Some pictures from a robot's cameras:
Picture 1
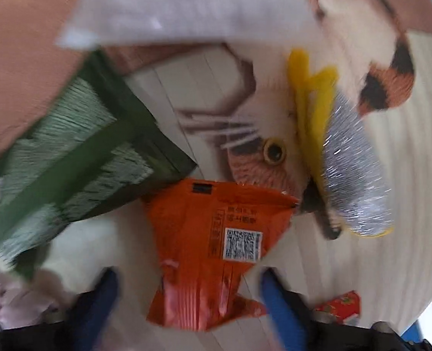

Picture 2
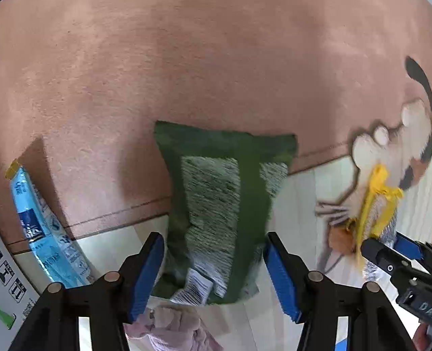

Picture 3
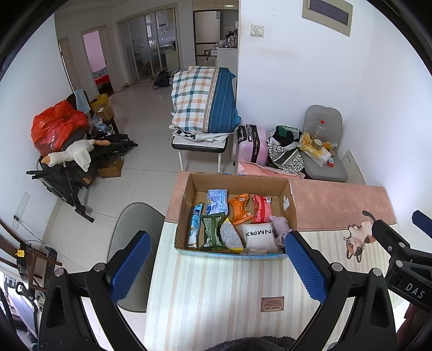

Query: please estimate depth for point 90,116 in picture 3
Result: 1496 mm
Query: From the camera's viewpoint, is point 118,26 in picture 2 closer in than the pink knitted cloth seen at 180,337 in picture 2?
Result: yes
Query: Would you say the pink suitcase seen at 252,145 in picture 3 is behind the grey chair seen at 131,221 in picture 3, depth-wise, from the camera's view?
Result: yes
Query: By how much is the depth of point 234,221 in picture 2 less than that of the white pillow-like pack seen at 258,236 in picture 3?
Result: 326 mm
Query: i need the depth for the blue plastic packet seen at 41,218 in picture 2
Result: 99 mm
